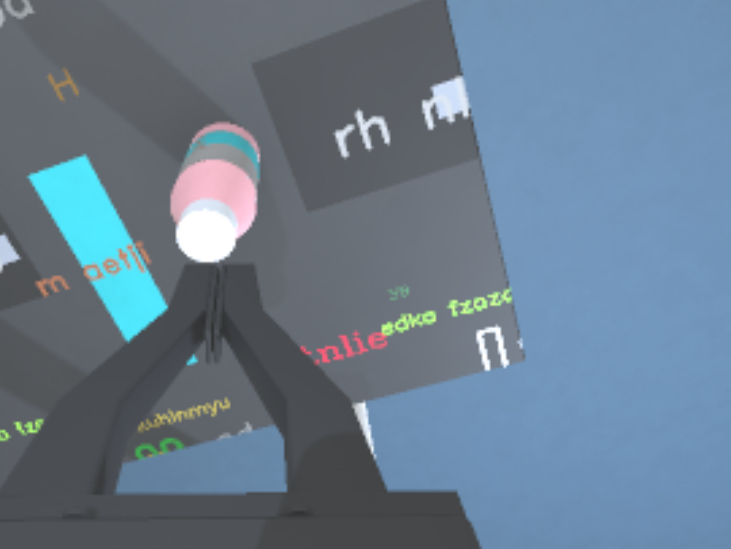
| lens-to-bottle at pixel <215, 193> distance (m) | 0.28 |
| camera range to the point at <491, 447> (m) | 1.82 |
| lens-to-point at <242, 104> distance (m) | 0.35 |
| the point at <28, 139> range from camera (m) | 0.34 |
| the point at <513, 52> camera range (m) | 1.18 |
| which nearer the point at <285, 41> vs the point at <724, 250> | point at <285, 41> |
